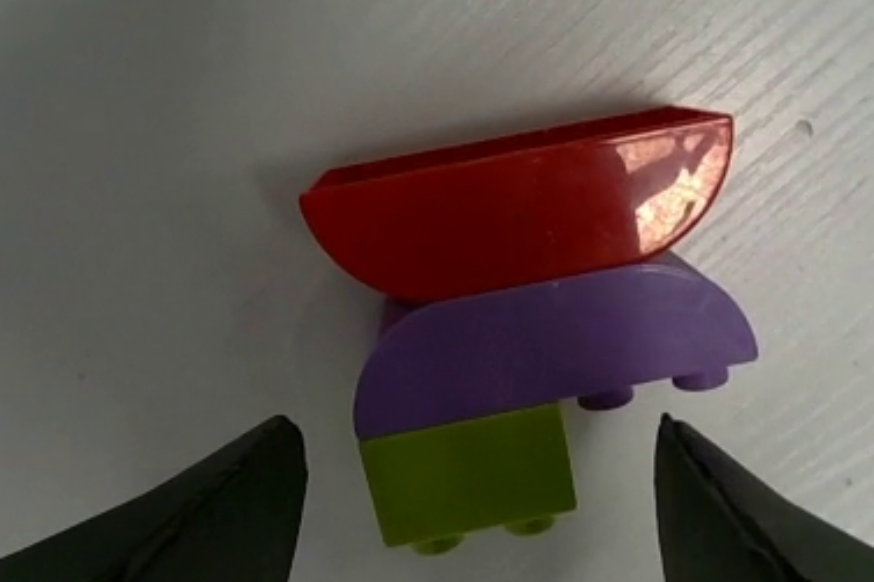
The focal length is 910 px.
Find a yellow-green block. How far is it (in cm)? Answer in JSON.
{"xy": [450, 481], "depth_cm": 14.2}
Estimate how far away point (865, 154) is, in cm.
16.6
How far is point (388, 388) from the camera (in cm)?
13.8
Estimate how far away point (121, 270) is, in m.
0.159
